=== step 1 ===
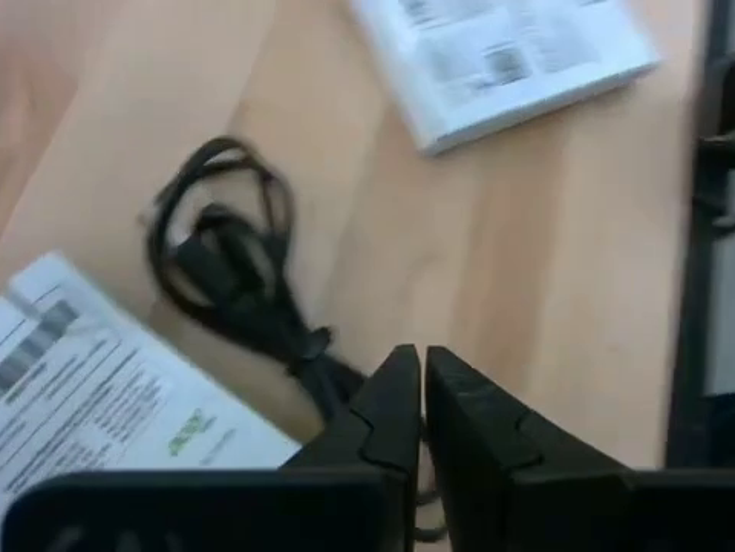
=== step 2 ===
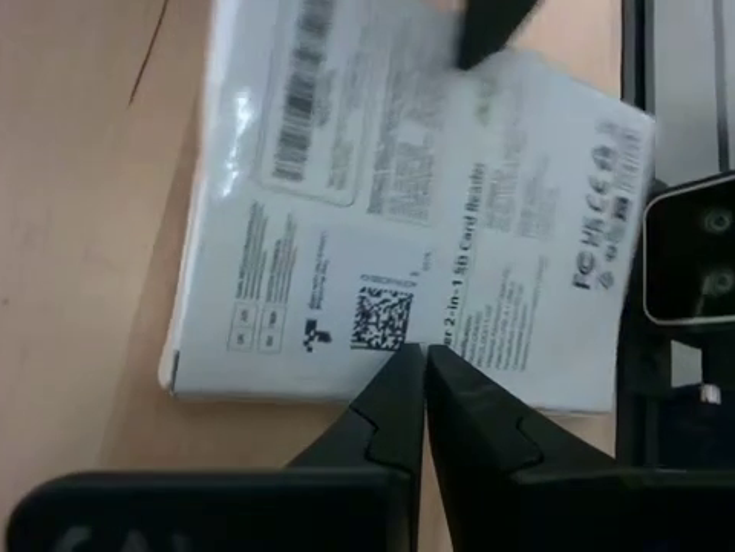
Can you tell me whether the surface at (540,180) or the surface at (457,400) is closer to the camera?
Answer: surface at (457,400)
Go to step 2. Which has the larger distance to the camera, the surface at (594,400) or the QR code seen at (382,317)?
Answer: surface at (594,400)
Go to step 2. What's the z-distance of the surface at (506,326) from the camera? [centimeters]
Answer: 11.0
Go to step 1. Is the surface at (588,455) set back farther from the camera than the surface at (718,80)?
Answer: no
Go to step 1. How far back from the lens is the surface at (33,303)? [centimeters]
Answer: 12.1
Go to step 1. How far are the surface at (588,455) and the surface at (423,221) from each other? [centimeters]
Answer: 12.1
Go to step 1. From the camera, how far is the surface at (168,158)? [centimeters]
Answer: 14.9
